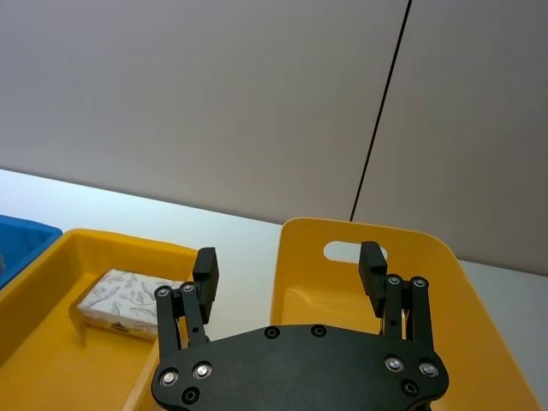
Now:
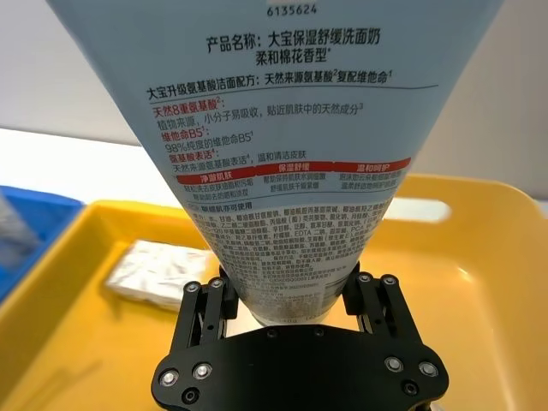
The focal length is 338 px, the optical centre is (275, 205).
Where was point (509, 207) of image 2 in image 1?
[430, 251]
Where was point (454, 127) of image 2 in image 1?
[388, 191]
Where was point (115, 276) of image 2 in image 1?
[87, 300]
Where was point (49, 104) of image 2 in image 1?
[24, 142]
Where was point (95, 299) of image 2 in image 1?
[59, 325]
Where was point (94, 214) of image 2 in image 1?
[70, 241]
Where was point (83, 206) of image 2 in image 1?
[60, 234]
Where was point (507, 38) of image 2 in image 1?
[423, 128]
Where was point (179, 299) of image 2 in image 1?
[151, 322]
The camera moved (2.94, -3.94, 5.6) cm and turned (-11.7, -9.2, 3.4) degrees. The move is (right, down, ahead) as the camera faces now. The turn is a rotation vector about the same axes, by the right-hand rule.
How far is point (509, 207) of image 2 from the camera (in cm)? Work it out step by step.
Same point in image 1: (430, 251)
Lens distortion: small
Corrected for the turn = (430, 251) rotated by (11.7, 9.2, -3.4) degrees = (501, 171)
Shift in y = 171 - 207 = -36 px
Pixels from centre = 171 - 205 = -34 px
Depth = (focal length * move down - pixels from centre * move ahead) / shift = (338 * (-3.94) - (-34) * 5.6) / (-36) = (-1331.72 - (-190.4)) / (-36) = -1141.32 / (-36) = 31.7 cm
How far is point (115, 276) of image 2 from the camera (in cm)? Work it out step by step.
Same point in image 1: (87, 300)
Lens distortion: small
Corrected for the turn = (87, 300) rotated by (11.7, 9.2, -3.4) degrees = (161, 233)
Shift in x = 161 - 115 = 46 px
Pixels from centre = 161 - 275 = -114 px
Depth = (focal length * move right - pixels from centre * move ahead) / shift = (338 * 2.94 - (-114) * 5.6) / 46 = (993.72 - (-638.4)) / 46 = 1632.12 / 46 = 35.5 cm
